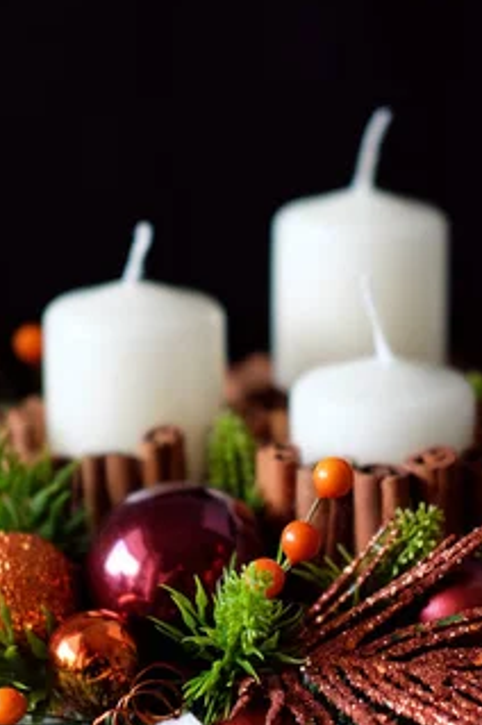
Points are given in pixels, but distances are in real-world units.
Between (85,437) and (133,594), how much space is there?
0.58ft

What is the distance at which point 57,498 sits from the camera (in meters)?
0.80

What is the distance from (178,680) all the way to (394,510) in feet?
0.41

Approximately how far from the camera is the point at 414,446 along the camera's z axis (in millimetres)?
796

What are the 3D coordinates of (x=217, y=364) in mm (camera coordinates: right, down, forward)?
(-12, 1, 884)

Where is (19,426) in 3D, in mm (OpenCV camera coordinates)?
(-116, 33, 900)

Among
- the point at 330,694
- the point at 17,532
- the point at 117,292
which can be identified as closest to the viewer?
the point at 330,694

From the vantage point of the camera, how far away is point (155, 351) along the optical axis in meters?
0.85

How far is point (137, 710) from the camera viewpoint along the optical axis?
0.66 meters

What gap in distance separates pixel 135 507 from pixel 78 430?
0.15m

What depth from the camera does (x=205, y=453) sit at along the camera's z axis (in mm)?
873

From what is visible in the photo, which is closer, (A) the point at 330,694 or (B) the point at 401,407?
(A) the point at 330,694

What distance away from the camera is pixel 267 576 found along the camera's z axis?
2.10 ft

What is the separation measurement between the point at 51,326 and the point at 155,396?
0.07 m

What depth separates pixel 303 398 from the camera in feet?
2.66

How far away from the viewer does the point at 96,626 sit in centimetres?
67

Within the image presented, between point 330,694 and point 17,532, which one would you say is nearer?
point 330,694

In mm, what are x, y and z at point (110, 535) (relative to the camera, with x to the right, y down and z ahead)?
(-55, 72, 719)

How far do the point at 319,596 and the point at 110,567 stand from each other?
0.09 meters

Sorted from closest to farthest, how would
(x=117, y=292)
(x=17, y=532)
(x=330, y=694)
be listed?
(x=330, y=694) → (x=17, y=532) → (x=117, y=292)

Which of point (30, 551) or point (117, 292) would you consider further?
point (117, 292)

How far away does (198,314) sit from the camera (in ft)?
2.86

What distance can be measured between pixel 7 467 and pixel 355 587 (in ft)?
0.70
